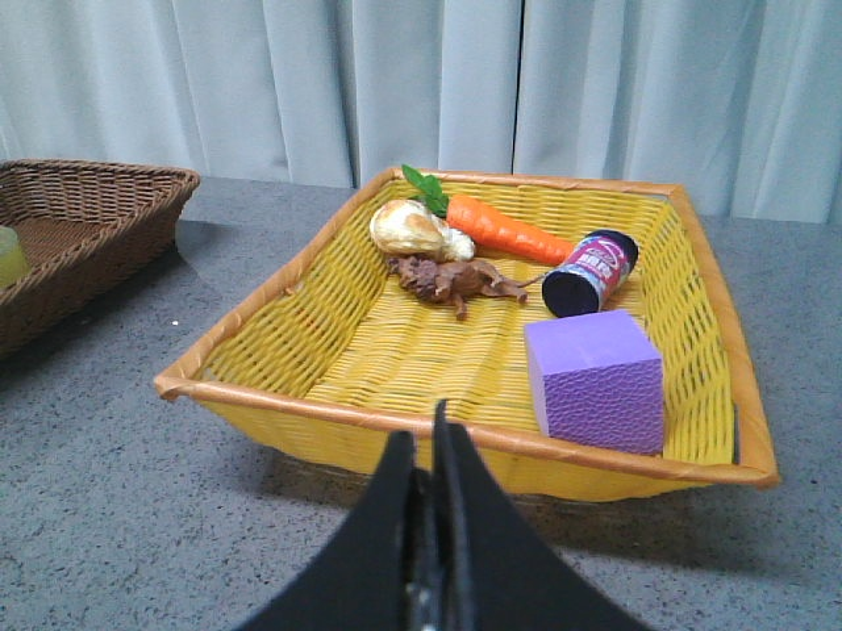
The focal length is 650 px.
After turning the image 90 degrees counterclockwise, is the carrot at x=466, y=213 above or below the purple block at x=595, y=364?
[a] above
[b] below
b
When pixel columns are numbered from the right, which object has the smaller column index, the carrot or the purple block at x=595, y=364?
[a] the purple block
[b] the carrot
a
